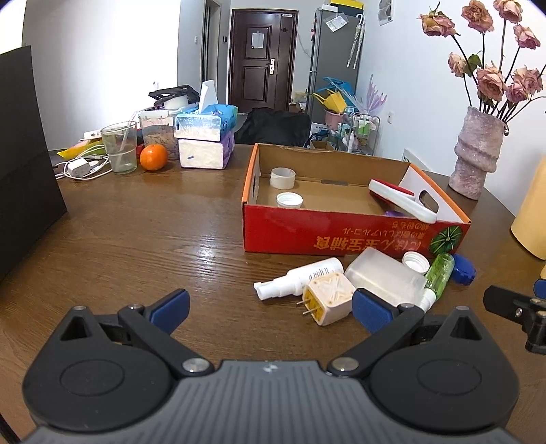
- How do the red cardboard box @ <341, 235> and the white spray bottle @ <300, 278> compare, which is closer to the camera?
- Going with the white spray bottle.
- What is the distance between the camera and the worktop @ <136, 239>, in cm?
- It's roughly 32.5 cm from the lens.
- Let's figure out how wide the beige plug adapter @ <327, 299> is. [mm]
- It's about 52 mm across.
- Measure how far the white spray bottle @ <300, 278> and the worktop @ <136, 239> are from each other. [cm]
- Close to 23.4 cm.
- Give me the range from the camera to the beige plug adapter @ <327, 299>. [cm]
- It's roughly 22.9 cm from the lens.
